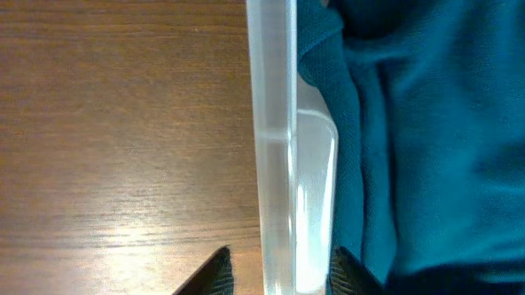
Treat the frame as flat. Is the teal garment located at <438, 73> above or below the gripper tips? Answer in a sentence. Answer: In the frame, the teal garment located at <438, 73> is above the gripper tips.
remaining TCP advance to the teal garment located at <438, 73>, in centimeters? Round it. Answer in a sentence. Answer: Counting only the direction the gripper points, the teal garment located at <438, 73> is ahead of the jaw tips by 12 cm.
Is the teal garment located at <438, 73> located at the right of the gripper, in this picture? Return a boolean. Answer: True
